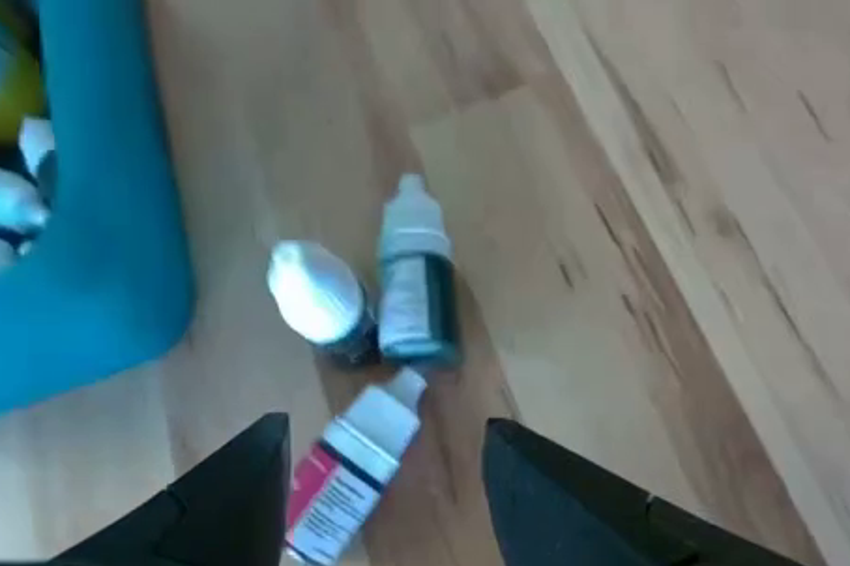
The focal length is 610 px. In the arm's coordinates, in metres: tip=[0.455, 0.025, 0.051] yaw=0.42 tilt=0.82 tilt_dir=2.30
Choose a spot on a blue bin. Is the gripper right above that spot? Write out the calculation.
Blue bin: at (96, 282)
Spot straight below the gripper: (435, 483)
Offset right in the picture: about -0.066 m
Offset up in the picture: about 0.041 m
Picture right, in the arm's axes = (cos(yaw), sin(yaw)) = (cos(0.42), sin(0.42)) = (0.913, 0.408)
Picture up, in the arm's axes = (-sin(yaw), cos(yaw)) = (-0.408, 0.913)
Move = offset right * picture right + offset up * picture up = -0.066 * (0.913, 0.408) + 0.041 * (-0.408, 0.913) = (-0.077, 0.011) m
Goal = tip + move = (0.455, 0.025) + (-0.077, 0.011) = (0.378, 0.036) m
Distance to move = sqrt((-0.077)^2 + 0.011^2) = 0.078 m
Lined up (within 0.02 m)? 0.078 >= 0.02, so no
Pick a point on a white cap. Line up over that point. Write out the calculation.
White cap: at (315, 298)
Spot straight below the gripper: (435, 483)
Offset right in the picture: about -0.015 m
Offset up in the picture: about 0.032 m
Picture right, in the arm's axes = (cos(yaw), sin(yaw)) = (cos(0.42), sin(0.42)) = (0.913, 0.408)
Picture up, in the arm's axes = (-sin(yaw), cos(yaw)) = (-0.408, 0.913)
Move = offset right * picture right + offset up * picture up = -0.015 * (0.913, 0.408) + 0.032 * (-0.408, 0.913) = (-0.027, 0.023) m
Goal = tip + move = (0.455, 0.025) + (-0.027, 0.023) = (0.428, 0.048) m
Distance to move = sqrt((-0.027)^2 + 0.023^2) = 0.035 m
Already lined up (within 0.02 m)? 0.035 >= 0.02, so no
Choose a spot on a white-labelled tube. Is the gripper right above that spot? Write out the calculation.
White-labelled tube: at (343, 490)
Spot straight below the gripper: (435, 483)
Offset right in the picture: about -0.017 m
Offset up in the picture: about -0.003 m
Picture right, in the arm's axes = (cos(yaw), sin(yaw)) = (cos(0.42), sin(0.42)) = (0.913, 0.408)
Picture up, in the arm's axes = (-sin(yaw), cos(yaw)) = (-0.408, 0.913)
Move = offset right * picture right + offset up * picture up = -0.017 * (0.913, 0.408) + (-0.003) * (-0.408, 0.913) = (-0.014, -0.010) m
Goal = tip + move = (0.455, 0.025) + (-0.014, -0.010) = (0.441, 0.015) m
Distance to move = sqrt((-0.014)^2 + (-0.010)^2) = 0.017 m
Lined up (within 0.02 m)? 0.017 < 0.02, so yes
